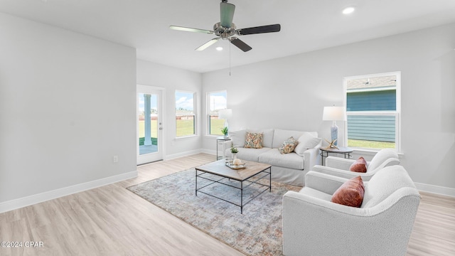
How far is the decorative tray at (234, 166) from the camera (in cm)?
314.1
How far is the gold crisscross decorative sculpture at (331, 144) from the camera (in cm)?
386.5
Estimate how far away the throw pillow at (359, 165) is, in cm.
249.4
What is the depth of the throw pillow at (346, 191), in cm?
163.7
